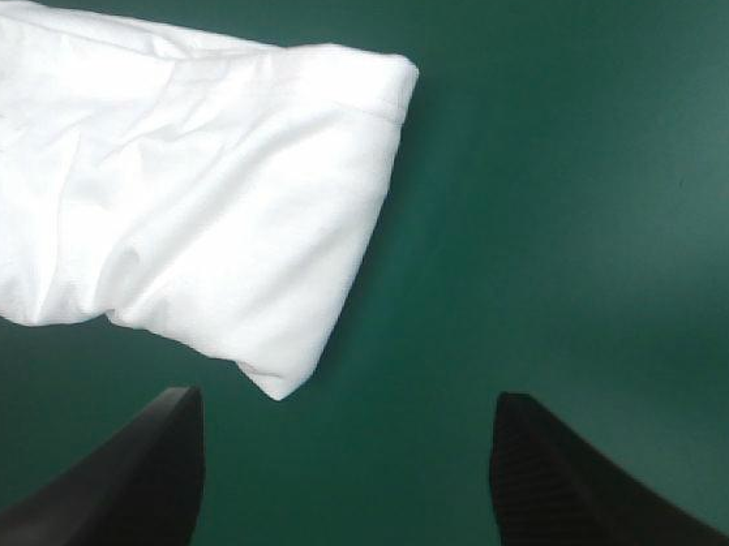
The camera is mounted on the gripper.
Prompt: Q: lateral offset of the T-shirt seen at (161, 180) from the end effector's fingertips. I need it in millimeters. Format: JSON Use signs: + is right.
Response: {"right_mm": -78}

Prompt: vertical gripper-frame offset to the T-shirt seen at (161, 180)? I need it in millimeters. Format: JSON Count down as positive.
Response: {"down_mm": -11}

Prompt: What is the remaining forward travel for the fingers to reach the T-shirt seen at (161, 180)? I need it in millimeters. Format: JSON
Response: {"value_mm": 165}

